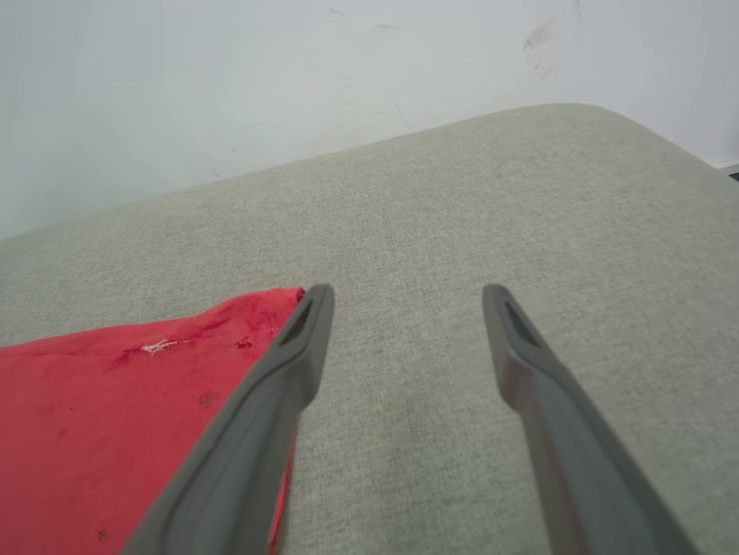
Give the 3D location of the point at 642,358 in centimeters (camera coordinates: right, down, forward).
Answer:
(12.2, 3.6, 15.7)

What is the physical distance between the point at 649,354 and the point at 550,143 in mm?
204

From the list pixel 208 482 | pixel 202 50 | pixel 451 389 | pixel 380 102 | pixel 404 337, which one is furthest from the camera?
pixel 380 102

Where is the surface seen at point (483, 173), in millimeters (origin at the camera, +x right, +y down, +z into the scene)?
(87, -79, 279)

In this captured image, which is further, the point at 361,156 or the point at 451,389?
the point at 361,156

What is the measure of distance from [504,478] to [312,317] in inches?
4.02

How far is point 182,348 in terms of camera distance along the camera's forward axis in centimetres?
20.8

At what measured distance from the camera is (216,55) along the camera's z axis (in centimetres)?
45.8

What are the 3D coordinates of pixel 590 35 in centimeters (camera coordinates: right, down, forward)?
(30.3, -33.2, 48.1)

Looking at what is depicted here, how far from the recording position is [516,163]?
283 millimetres

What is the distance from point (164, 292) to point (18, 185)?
46.0 cm

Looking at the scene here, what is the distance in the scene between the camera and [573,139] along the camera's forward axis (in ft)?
0.98

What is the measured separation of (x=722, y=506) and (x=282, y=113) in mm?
547

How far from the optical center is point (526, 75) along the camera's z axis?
50.7cm

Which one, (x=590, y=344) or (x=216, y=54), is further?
(x=216, y=54)

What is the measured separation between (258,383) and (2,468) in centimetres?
19.4

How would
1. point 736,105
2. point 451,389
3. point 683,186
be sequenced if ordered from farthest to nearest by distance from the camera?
point 736,105
point 683,186
point 451,389

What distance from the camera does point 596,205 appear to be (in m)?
0.23

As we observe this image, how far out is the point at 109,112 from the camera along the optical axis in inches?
19.09

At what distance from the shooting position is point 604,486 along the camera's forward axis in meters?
0.06

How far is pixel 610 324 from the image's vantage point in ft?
0.56

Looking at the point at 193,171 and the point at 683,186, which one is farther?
the point at 193,171

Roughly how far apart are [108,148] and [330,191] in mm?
383
